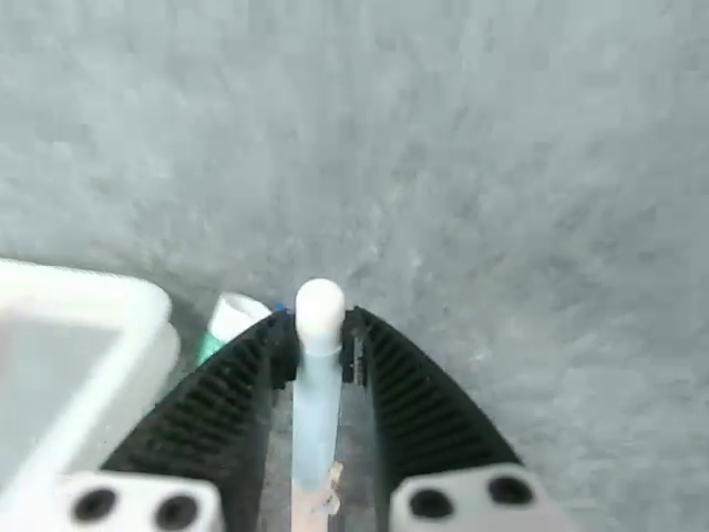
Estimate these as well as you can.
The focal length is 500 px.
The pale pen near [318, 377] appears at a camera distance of 13.5 centimeters.
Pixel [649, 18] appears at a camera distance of 15.9 centimeters.
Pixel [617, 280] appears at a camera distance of 17.6 centimeters.
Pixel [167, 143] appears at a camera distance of 17.3 centimeters.
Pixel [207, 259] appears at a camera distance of 18.1 centimeters.
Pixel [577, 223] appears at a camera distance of 17.3 centimeters.
